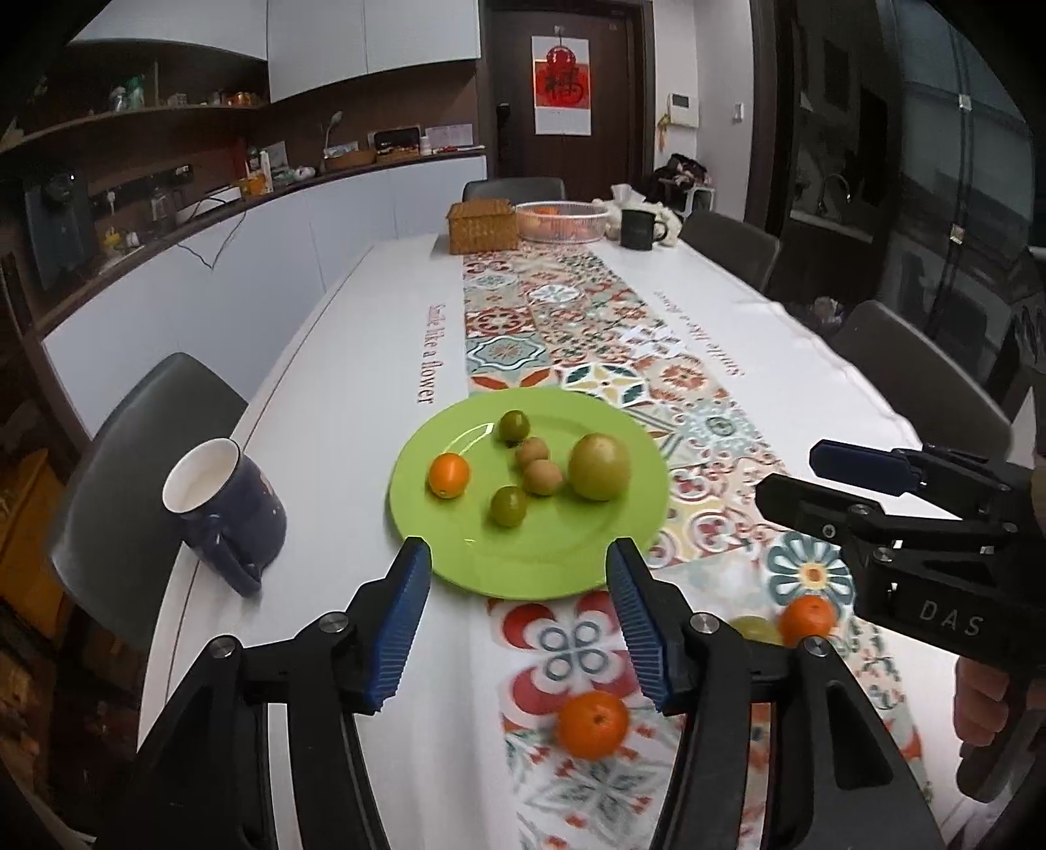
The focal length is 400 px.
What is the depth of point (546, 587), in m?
0.237
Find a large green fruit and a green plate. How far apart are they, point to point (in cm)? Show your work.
Large green fruit: pixel (599, 467), depth ≈ 28.1 cm
Green plate: pixel (556, 563), depth ≈ 25.6 cm
Offset in the image plane ≈ 7.0 cm
Depth offset = 28.1 - 25.6 = 2.5 cm
Straight-line distance = sqrt(offset in the image plane^2 + depth offset^2) = sqrt(7.0^2 + 2.5^2) = 7.4 cm
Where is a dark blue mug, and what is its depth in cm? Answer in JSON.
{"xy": [226, 517], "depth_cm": 22.0}
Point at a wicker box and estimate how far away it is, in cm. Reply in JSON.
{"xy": [482, 226], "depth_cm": 80.4}
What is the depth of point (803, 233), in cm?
149.9
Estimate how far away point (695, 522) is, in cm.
28.9
